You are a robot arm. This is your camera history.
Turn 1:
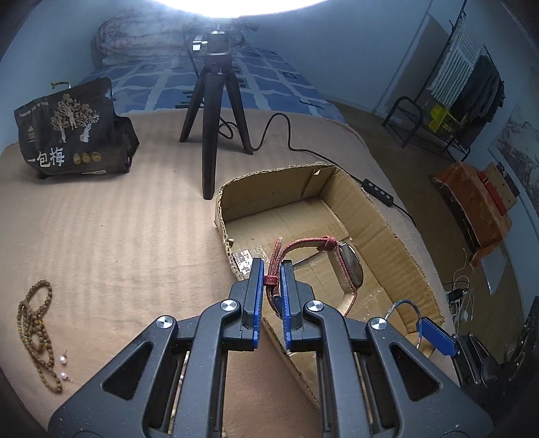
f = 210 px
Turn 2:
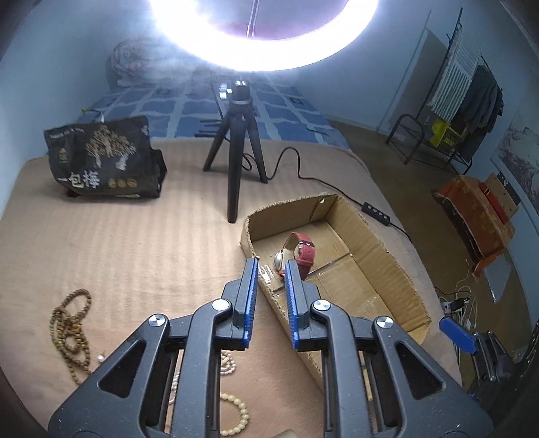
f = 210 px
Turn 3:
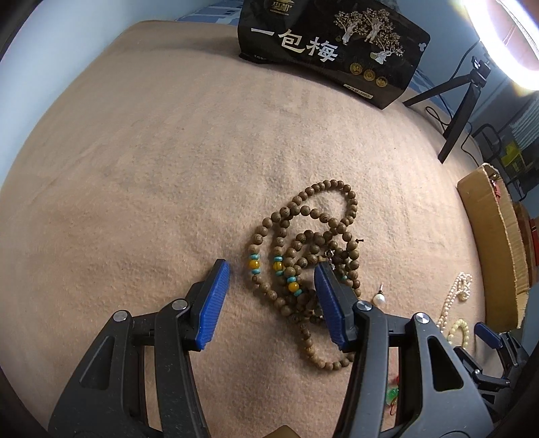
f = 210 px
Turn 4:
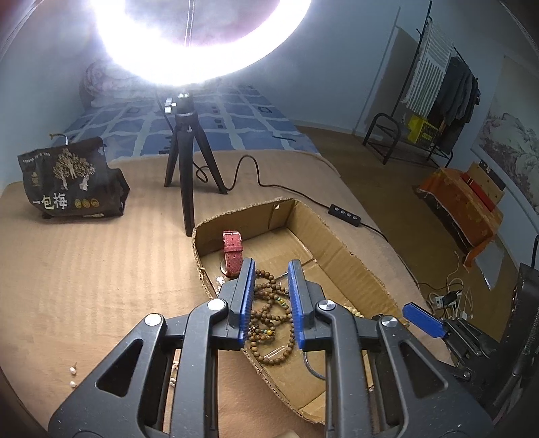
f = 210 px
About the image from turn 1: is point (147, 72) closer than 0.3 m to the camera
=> No.
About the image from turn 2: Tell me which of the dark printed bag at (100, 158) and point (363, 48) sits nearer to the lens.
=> dark printed bag at (100, 158)
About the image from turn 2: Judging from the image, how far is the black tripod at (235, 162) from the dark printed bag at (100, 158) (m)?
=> 0.222
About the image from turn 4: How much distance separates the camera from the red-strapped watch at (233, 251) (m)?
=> 0.226
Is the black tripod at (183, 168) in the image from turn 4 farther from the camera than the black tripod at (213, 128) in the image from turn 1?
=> Yes.
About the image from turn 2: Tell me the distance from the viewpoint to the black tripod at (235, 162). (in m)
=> 0.285
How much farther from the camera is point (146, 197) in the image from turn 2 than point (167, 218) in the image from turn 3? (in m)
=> 0.182
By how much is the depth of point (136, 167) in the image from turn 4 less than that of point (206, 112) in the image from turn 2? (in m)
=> 0.200
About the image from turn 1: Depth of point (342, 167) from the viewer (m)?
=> 0.379
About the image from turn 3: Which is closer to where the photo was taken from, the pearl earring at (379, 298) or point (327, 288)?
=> point (327, 288)
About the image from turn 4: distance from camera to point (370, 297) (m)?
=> 0.239
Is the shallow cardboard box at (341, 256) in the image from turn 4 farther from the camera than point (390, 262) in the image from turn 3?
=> Yes.
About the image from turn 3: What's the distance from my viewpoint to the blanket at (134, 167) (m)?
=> 0.128
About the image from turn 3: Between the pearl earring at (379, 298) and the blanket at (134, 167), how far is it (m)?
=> 0.204
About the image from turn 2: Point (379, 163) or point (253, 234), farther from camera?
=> point (379, 163)
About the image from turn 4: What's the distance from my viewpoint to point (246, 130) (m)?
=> 0.644
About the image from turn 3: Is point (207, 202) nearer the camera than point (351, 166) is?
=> Yes.
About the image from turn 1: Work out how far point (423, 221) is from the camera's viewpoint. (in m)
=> 0.935
